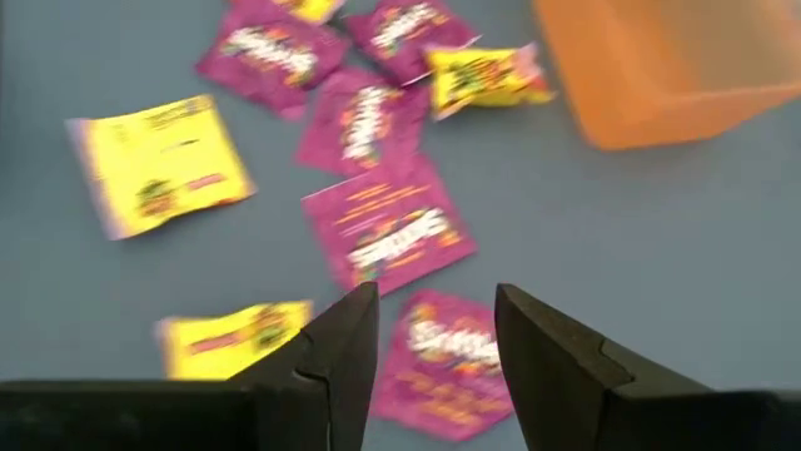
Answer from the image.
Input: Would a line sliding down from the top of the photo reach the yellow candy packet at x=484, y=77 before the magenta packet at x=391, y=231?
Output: Yes.
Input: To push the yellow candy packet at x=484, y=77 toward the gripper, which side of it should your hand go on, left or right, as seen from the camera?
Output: Right.
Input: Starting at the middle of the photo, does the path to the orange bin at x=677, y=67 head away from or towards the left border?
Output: Away from.
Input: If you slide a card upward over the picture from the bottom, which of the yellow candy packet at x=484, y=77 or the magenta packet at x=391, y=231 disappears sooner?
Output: The magenta packet.
